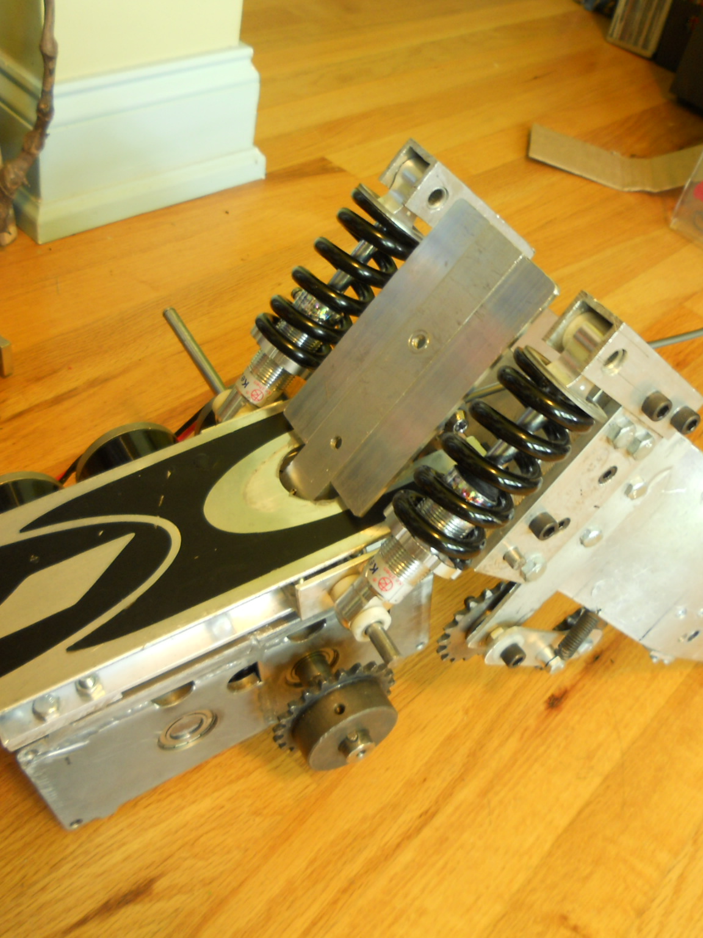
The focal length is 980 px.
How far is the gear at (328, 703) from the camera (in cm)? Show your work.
Edges: (279, 718), (397, 717)
Actual size ≈ 6.1 cm
Size in the image = √((397 - 279)² + (718 - 717)²) = 118 px
Depth = focal length · actual size / size in the image = 980 · 6.1 / 118 = 50.7 cm
